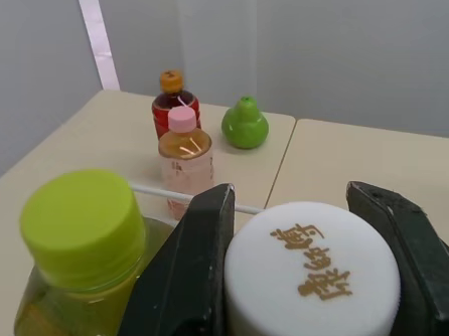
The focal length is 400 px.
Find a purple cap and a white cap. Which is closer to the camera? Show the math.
Purple cap: pixel (181, 117), depth ≈ 43.1 cm
White cap: pixel (313, 278), depth ≈ 6.8 cm
Compare the depths: 6.8 < 43.1
Closer: white cap
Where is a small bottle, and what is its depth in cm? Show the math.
Location: (186, 146)
Edges: (182, 106), (188, 194)
Apparent size = √((188 - 182)² + (194 - 106)²) = 88 px
Real size ≈ 10.1 cm
Depth = focal length · real size / apparent size = 400 · 10.1 / 88 = 45.9 cm
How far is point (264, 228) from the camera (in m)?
0.08
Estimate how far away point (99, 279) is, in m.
0.10
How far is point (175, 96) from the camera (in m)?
0.47
